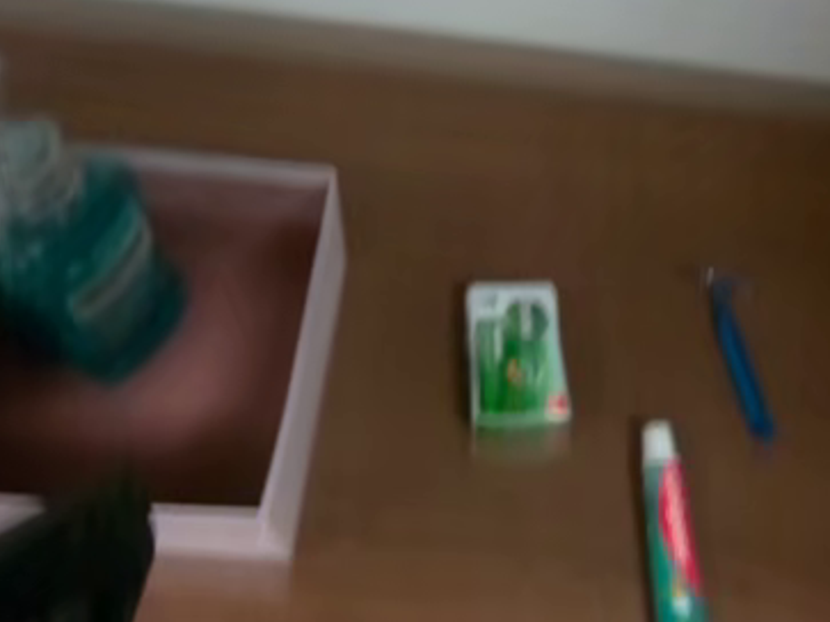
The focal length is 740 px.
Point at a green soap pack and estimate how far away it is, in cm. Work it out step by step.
Location: (515, 346)
Edges: (515, 281), (521, 429)
Apparent span = √((521 − 515)² + (429 − 281)²) = 148 px
Actual span ≈ 9.3 cm
Distance = focal length × actual span / apparent span = 740 × 9.3 / 148 = 46.5 cm
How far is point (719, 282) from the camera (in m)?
0.521
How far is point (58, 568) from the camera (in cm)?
7.7
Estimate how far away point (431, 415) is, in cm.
44.2
